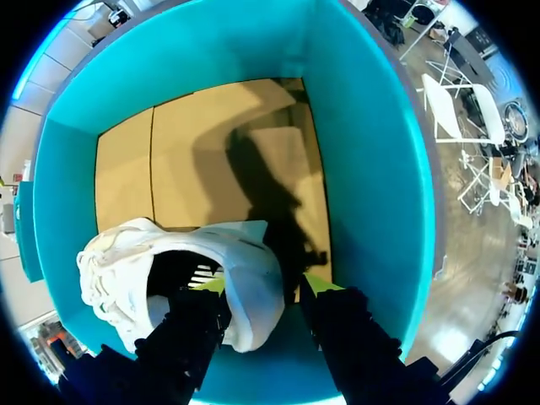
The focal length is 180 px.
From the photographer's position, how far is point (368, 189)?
0.104 meters

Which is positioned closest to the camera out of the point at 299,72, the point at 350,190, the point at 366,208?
the point at 366,208

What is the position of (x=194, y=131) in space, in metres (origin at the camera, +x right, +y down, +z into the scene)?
(-0.091, -0.093, 0.192)

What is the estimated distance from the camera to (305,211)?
188mm

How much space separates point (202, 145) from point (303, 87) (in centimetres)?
14.7

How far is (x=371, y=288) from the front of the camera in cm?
10.3

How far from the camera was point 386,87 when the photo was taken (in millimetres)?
58

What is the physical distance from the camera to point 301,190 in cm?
18.9

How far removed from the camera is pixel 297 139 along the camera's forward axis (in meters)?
0.190

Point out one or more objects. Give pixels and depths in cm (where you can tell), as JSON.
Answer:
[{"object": "flat brown cardboard liner", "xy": [212, 143], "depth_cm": 19.1}, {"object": "shoe", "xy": [110, 270]}, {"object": "shoebox", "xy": [363, 152], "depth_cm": 10.1}]

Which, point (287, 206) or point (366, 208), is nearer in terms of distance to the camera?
point (366, 208)

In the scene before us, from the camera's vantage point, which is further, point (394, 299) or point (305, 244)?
point (305, 244)

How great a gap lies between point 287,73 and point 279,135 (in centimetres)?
9.1

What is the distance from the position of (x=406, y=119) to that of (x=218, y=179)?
7.03 inches

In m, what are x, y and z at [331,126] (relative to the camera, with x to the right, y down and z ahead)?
(0.057, -0.073, 0.145)

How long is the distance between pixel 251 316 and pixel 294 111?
0.206 meters

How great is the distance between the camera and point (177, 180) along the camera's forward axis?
0.191 meters

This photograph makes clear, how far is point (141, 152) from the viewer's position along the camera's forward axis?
19.3cm
